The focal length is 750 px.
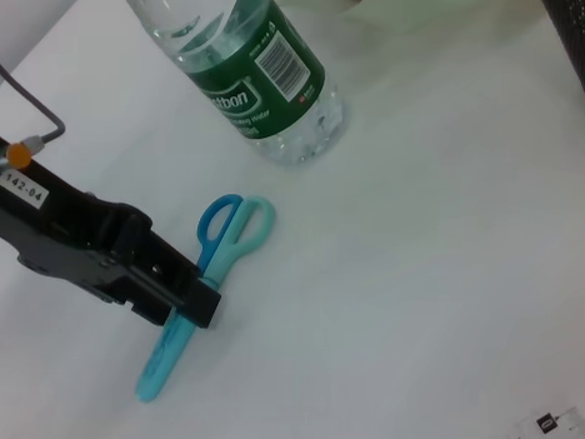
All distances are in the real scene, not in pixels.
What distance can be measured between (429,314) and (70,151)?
38.4 centimetres

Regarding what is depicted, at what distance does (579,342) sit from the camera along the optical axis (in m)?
0.272

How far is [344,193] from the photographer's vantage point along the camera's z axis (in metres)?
0.390

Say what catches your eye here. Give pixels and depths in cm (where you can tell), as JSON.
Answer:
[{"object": "upright water bottle", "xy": [236, 44]}, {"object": "blue scissors", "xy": [214, 254], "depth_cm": 40.8}]

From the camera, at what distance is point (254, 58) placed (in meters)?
0.369

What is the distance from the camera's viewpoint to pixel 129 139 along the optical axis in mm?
560

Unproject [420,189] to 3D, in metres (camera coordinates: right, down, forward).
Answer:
(0.061, -0.014, 0.361)

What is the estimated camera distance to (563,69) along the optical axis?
13.95 inches

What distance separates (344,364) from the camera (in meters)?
0.325

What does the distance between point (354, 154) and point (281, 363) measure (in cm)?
12.2

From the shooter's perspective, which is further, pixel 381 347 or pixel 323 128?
pixel 323 128

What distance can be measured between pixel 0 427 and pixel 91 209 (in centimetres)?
18.8

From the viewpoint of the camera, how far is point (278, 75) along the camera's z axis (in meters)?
0.379

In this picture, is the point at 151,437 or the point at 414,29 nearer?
the point at 151,437

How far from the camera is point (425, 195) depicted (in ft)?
1.167

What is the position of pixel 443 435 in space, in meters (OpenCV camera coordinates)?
(0.055, 0.079, 0.280)

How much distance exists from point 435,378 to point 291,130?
0.532 ft

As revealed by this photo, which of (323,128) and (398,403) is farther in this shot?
(323,128)
